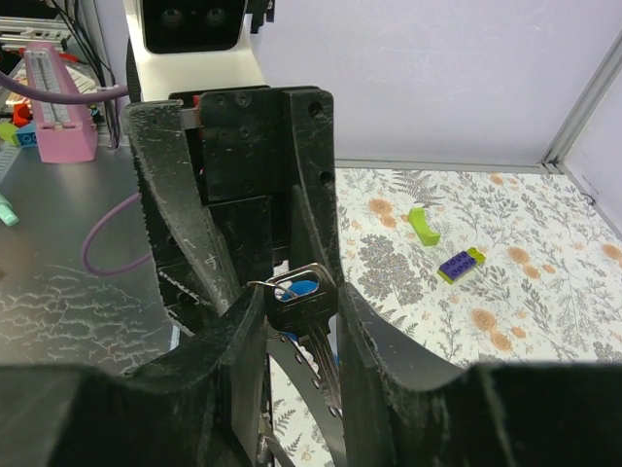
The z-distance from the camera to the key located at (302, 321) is 5.5in.
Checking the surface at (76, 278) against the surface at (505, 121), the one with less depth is the surface at (76, 278).
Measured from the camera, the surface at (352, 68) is 33.4in away.
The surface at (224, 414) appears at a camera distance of 2.5in.
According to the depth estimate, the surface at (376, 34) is 31.6in from the camera.
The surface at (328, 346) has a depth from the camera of 5.8in.
